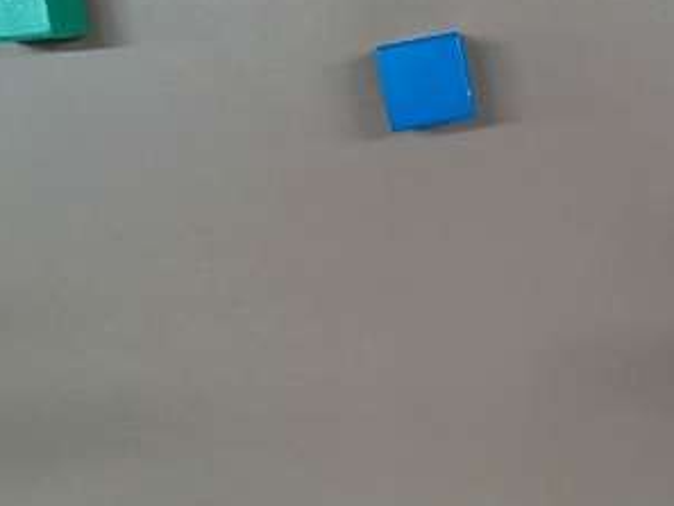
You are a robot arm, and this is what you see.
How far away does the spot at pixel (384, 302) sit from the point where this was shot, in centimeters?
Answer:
58.7 centimeters
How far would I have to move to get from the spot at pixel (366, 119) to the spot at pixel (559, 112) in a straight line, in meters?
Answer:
0.122 meters
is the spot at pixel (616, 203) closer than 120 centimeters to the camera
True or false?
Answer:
true
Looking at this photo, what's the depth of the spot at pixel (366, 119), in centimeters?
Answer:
56.1 centimeters
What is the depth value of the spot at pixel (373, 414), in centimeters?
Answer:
60.7 centimeters
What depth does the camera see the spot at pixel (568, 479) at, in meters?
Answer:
0.597 meters
